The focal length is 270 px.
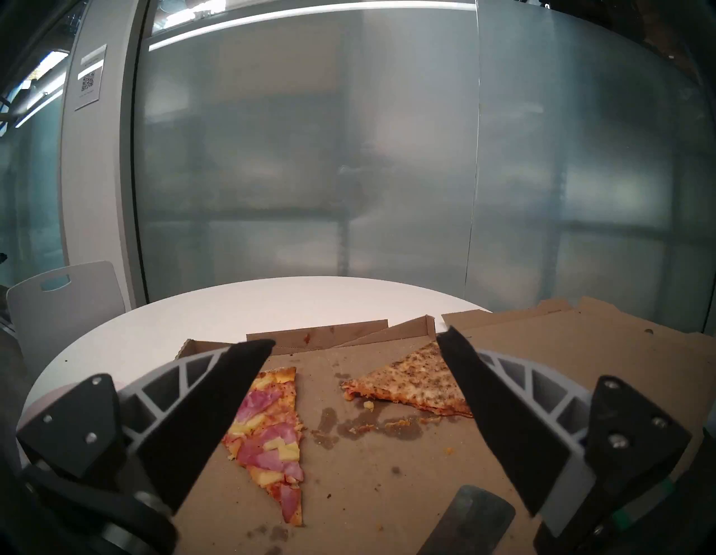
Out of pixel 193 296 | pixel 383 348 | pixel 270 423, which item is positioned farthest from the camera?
pixel 193 296

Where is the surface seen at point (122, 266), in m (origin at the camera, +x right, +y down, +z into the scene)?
(-1.027, -0.021, 1.075)

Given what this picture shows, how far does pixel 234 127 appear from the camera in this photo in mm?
946

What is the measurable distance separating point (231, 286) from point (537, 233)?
1.02m

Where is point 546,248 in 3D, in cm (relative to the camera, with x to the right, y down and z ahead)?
(66.5, -7.7, 87.5)

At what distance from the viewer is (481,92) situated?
0.80 meters

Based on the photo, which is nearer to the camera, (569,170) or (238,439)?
(238,439)

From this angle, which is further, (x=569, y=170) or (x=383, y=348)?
(x=569, y=170)

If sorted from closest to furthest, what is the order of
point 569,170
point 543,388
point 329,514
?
point 543,388
point 329,514
point 569,170

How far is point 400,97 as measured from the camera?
844 mm

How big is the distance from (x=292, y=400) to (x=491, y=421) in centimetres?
30.3

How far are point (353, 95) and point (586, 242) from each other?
3.124 feet

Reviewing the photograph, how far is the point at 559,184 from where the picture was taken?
2.696 ft

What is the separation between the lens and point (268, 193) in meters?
0.98

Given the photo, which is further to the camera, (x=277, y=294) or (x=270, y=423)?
(x=277, y=294)

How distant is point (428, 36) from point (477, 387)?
3.576 feet

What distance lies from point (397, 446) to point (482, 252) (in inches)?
31.30

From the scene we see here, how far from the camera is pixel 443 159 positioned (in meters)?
0.87

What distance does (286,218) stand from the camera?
1.00 metres

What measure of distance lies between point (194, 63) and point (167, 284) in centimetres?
93.1

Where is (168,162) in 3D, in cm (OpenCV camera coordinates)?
(-75.5, -44.4, 101.2)

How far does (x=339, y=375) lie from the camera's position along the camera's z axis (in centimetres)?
39.8

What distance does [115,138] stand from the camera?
0.94 metres
